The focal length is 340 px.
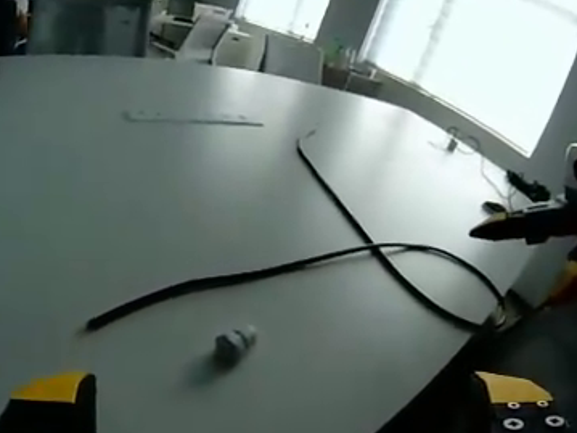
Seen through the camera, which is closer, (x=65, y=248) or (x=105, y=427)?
(x=105, y=427)

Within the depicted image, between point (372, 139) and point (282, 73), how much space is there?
3.779 feet

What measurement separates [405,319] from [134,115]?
549 mm

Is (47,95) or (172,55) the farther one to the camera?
(172,55)

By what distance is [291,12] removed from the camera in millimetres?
3741

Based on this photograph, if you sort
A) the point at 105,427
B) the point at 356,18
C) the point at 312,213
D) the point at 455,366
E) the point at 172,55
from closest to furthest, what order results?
the point at 105,427 < the point at 455,366 < the point at 312,213 < the point at 172,55 < the point at 356,18

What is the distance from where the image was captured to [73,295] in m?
0.231

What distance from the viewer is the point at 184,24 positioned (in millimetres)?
3085

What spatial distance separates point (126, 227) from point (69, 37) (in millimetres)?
945

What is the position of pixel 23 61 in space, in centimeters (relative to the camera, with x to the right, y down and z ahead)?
(-76.4, -45.7, 68.5)

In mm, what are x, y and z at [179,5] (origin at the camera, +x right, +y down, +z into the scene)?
(-2141, -4214, 5581)

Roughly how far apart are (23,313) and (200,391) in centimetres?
15.2

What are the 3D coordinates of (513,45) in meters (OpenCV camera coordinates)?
(1.683, -1.284, 1.894)

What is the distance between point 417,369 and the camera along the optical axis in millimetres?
289

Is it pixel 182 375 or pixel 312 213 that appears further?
pixel 312 213

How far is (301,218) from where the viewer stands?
453 mm

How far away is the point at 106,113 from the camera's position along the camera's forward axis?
1.766ft

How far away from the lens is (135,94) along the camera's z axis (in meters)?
0.663

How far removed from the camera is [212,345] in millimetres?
247

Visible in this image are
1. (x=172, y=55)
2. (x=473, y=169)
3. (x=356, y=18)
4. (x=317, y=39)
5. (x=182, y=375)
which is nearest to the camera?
(x=182, y=375)

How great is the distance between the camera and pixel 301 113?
0.941 m

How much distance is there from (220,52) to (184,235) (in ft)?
11.507

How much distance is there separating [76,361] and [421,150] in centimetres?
118.5
